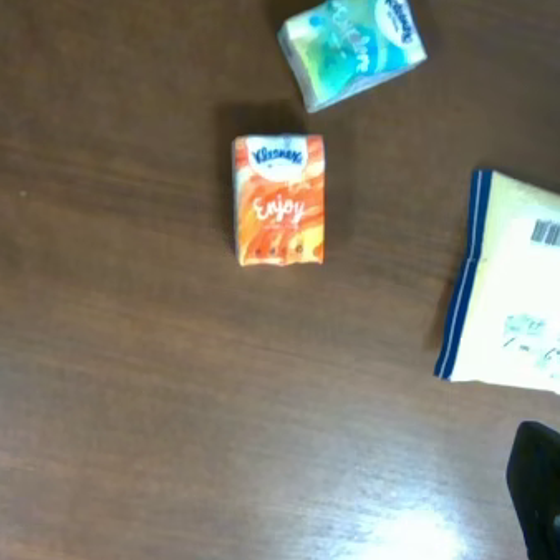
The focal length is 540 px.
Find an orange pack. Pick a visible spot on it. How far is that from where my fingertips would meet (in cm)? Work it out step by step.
Where the fingertips would meet: at (245, 456), depth: about 9.5 cm
Orange pack: at (279, 163), depth: about 30.7 cm
Forward = object depth - fingertip depth = 30.7 - 9.5 = 21.2 cm
Right of the fingertips: about 1.7 cm
Down from the fingertips: about -9.2 cm
Distance = sqrt(forward^2 + right^2 + down^2) = sqrt(21.2^2 + 1.7^2 + (-9.2)^2) = 23.2 cm
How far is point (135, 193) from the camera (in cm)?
33.0
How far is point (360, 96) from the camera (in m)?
0.341
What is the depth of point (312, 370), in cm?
35.2
